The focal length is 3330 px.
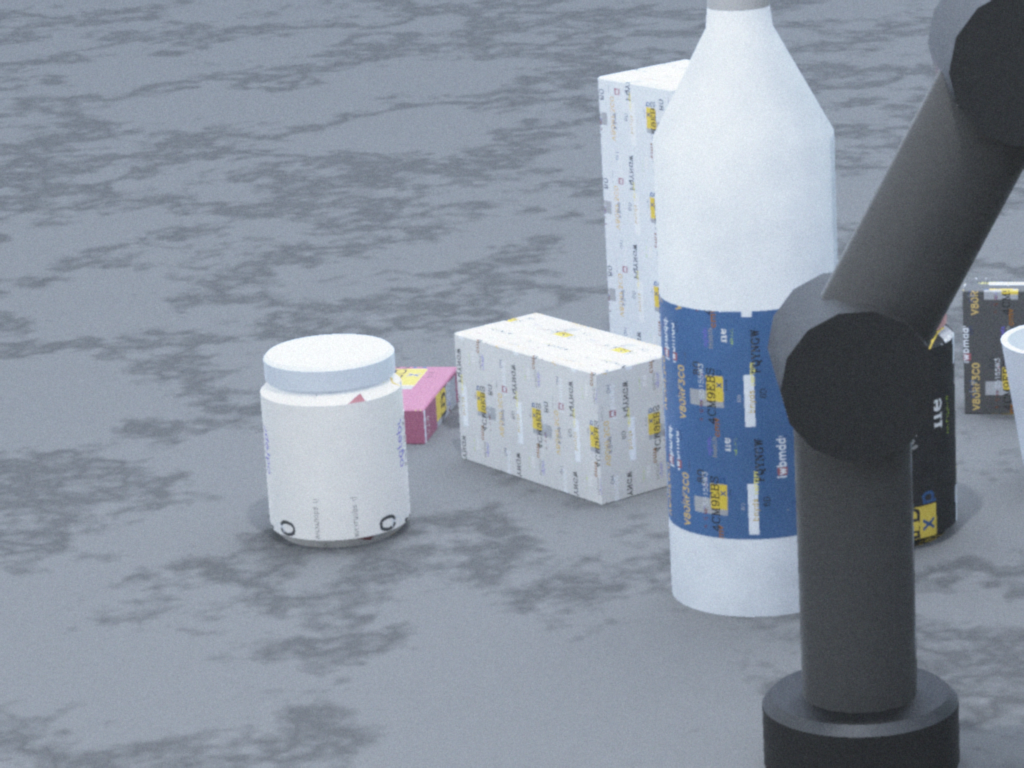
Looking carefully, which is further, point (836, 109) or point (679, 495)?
point (836, 109)

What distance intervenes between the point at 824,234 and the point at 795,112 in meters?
0.062

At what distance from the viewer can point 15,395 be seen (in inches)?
82.97

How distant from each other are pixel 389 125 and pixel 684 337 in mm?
1314

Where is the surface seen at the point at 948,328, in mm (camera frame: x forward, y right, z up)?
(1724, 226, 29)

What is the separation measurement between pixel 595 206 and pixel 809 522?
1.162m

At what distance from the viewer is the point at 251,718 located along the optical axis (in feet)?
5.053

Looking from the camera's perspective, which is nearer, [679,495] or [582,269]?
[679,495]

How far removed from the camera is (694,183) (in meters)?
1.586

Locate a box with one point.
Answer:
(563, 406)

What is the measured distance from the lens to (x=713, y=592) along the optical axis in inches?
64.59

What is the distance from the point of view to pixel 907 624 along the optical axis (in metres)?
1.411

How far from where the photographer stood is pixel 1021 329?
6.007 ft

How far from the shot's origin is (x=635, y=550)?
174.5 cm

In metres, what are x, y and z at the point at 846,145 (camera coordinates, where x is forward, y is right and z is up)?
(2.712, 0.272, 0.194)

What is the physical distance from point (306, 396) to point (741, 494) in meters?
0.262

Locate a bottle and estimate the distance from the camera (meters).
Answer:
[724,301], 1.596 meters

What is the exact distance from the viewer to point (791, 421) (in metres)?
1.365

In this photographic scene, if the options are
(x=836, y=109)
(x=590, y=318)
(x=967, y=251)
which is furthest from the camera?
(x=836, y=109)
